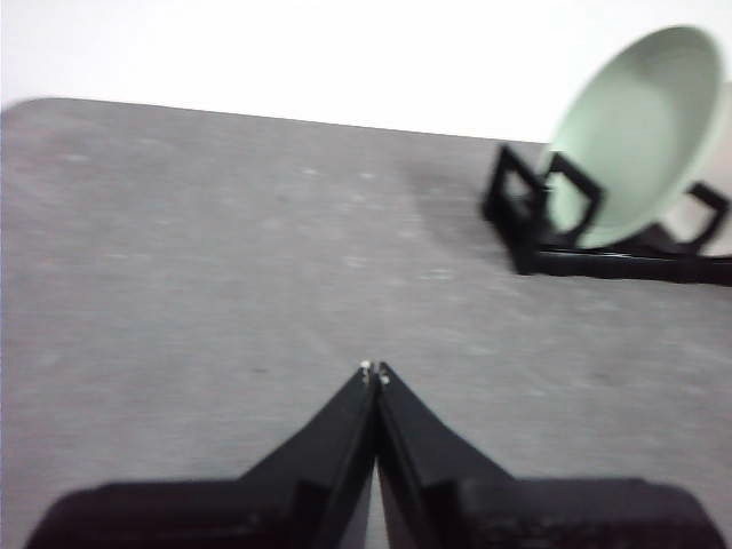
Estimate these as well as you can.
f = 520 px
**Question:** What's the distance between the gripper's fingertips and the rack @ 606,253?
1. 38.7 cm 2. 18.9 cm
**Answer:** 1.

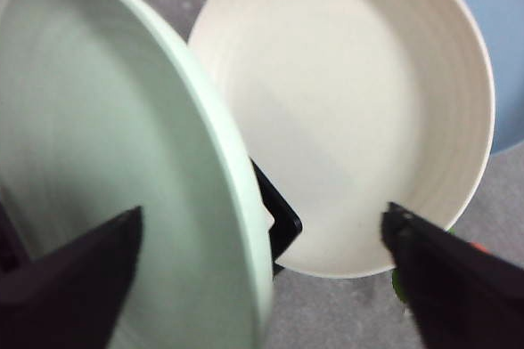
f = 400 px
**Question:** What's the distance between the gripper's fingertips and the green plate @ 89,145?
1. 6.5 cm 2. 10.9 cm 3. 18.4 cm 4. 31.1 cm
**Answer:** 2.

